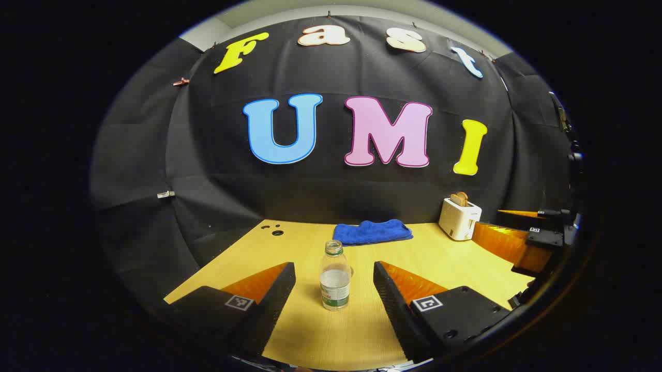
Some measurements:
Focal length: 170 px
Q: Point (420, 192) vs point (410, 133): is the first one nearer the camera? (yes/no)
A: no
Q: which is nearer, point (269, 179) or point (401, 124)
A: point (401, 124)
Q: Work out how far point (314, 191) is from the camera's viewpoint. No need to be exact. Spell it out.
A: sixty-six centimetres
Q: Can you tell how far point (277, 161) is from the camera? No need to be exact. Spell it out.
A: sixty-one centimetres
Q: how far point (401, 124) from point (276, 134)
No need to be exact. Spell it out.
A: forty-eight centimetres
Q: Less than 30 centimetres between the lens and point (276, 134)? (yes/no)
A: no
